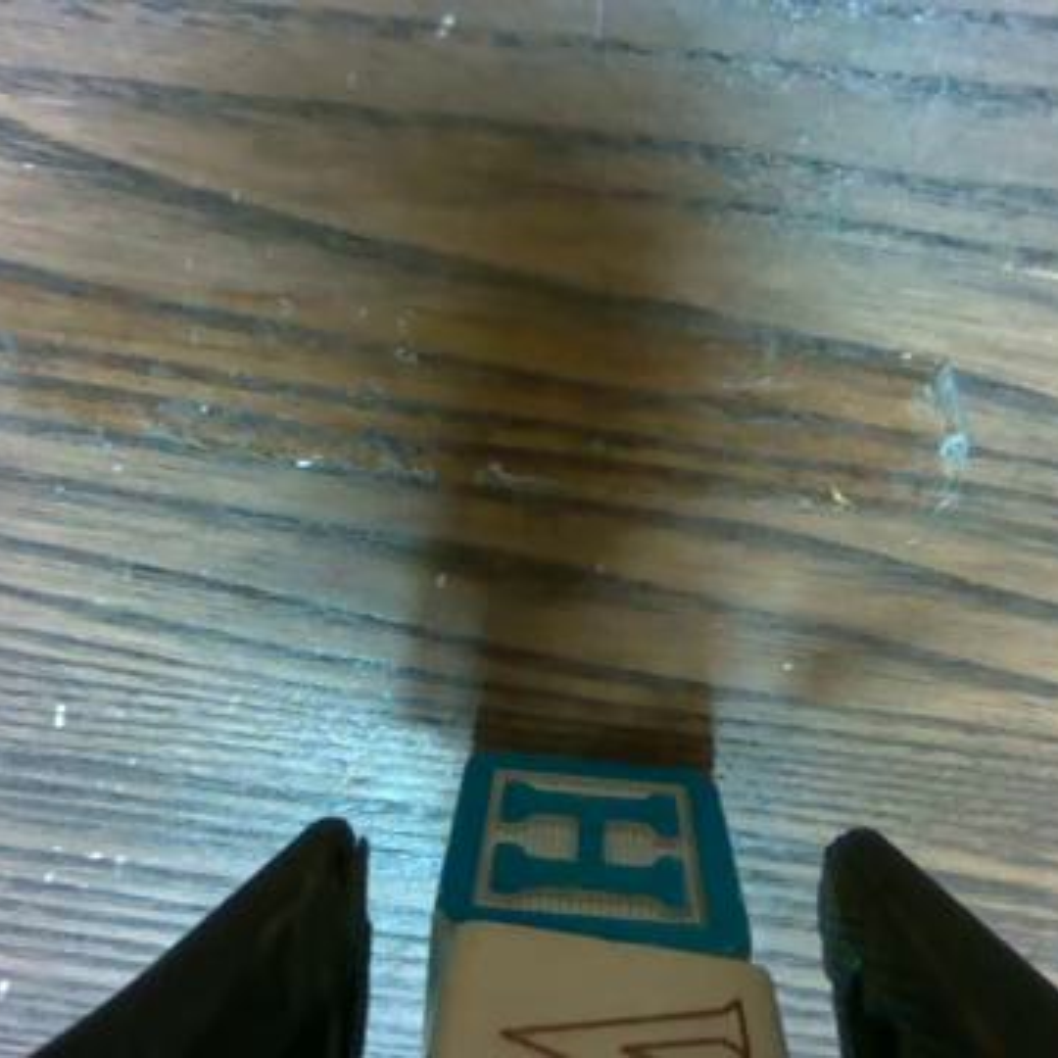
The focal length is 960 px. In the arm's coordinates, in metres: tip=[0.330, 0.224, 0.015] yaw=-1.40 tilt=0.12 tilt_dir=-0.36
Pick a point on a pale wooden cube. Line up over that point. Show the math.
Pale wooden cube: pixel (548, 994)
Where the gripper would land: (618, 875)
Error right in the picture ≈ -0.007 m
Error up in the picture ≈ 0.000 m
Picture right, in the arm's axes = (cos(yaw), sin(yaw)) = (cos(-1.40), sin(-1.40)) = (0.170, -0.985)
Picture up, in the arm's axes = (-sin(yaw), cos(yaw)) = (0.985, 0.170)
Move = error right × picture right + error up × picture up = -0.007 × (0.170, -0.985) + 0.000 × (0.985, 0.170) = (-0.001, 0.007) m
New position = tip + move = (0.330, 0.224) + (-0.001, 0.007) = (0.329, 0.231) m
Length of the move = √((-0.001)² + 0.007²) = 0.007 m
Lined up before moving (within 0.02 m)? 0.007 < 0.02, so yes
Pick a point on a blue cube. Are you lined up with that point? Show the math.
Blue cube: pixel (586, 850)
Where the gripper would land: (618, 875)
Error right in the picture ≈ -0.003 m
Error up in the picture ≈ 0.001 m
Picture right, in the arm's axes = (cos(yaw), sin(yaw)) = (cos(-1.40), sin(-1.40)) = (0.170, -0.985)
Picture up, in the arm's axes = (-sin(yaw), cos(yaw)) = (0.985, 0.170)
Move = error right × picture right + error up × picture up = -0.003 × (0.170, -0.985) + 0.001 × (0.985, 0.170) = (0.000, 0.003) m
New position = tip + move = (0.330, 0.224) + (0.000, 0.003) = (0.330, 0.227) m
Length of the move = √(0.000² + 0.003²) = 0.003 m
Lined up (within 0.02 m)? 0.003 < 0.02, so yes
